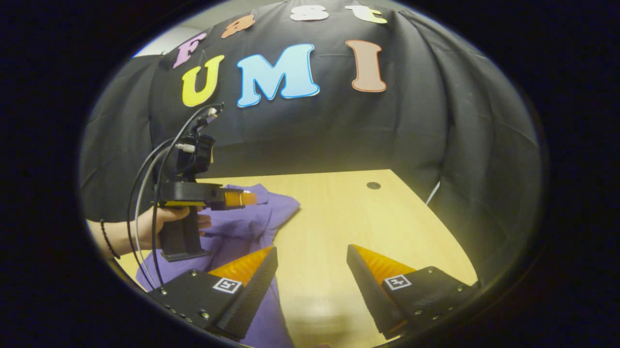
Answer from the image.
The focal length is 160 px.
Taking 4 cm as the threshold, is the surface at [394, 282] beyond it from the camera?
Yes.
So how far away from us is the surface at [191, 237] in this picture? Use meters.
Roughly 0.166 m.
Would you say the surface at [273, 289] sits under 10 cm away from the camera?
No.
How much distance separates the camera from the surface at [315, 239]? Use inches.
Roughly 13.1 in.
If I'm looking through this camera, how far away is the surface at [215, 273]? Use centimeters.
Roughly 7.6 cm.
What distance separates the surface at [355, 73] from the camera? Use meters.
Roughly 0.453 m.
